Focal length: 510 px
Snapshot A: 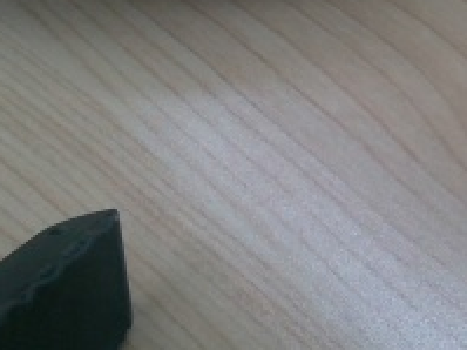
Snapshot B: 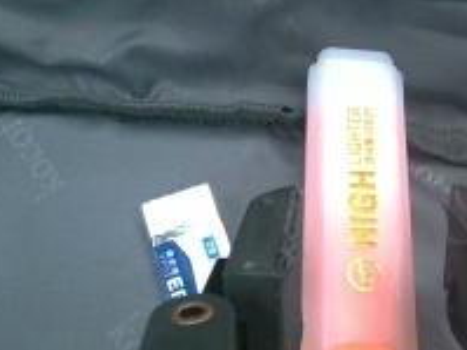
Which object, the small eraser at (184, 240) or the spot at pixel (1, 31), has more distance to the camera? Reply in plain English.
Looking at the small eraser at (184, 240) and the spot at pixel (1, 31), the one further back is the spot at pixel (1, 31).
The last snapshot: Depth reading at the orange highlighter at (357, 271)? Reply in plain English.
The orange highlighter at (357, 271) appears at a camera distance of 3.5 inches.
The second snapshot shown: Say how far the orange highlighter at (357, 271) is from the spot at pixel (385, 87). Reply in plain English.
The straight-line distance between the orange highlighter at (357, 271) and the spot at pixel (385, 87) is 1.8 inches.
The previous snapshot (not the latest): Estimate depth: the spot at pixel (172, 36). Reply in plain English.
The camera sees the spot at pixel (172, 36) at a depth of 5.3 inches.
